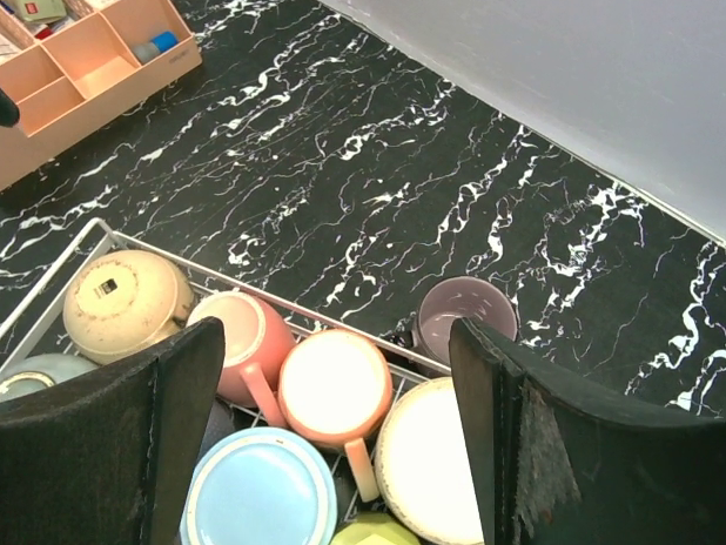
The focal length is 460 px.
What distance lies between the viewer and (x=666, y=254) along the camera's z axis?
0.53 metres

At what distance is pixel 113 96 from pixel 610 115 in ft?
2.02

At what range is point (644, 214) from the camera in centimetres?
55.1

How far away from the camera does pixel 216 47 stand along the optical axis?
66.6 centimetres

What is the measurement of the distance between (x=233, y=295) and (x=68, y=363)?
13.7 centimetres

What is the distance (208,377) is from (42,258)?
50.3 centimetres

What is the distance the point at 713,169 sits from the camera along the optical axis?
0.51 metres

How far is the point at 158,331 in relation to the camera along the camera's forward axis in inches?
14.28

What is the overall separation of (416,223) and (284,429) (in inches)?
11.40

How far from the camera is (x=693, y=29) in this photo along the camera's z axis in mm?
436

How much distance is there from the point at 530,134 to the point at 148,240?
493 millimetres

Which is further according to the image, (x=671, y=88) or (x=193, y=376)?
(x=671, y=88)

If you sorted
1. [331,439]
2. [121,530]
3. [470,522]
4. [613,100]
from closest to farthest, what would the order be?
[121,530] → [470,522] → [331,439] → [613,100]

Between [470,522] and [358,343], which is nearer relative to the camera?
[470,522]

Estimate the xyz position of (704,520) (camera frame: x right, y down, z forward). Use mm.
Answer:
(35, 26, 47)

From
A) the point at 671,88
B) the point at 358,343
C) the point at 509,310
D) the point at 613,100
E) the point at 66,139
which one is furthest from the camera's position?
the point at 66,139

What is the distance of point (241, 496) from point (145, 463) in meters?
0.24

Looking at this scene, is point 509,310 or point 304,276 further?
point 304,276

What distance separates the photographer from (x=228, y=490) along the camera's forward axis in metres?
0.30

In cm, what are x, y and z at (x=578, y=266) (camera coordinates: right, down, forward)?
(24.4, -0.7, 52.1)

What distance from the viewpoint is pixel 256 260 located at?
52.0 cm

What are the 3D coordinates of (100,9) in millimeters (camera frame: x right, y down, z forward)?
(-322, -322, 561)

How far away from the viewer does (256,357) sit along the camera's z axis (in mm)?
327
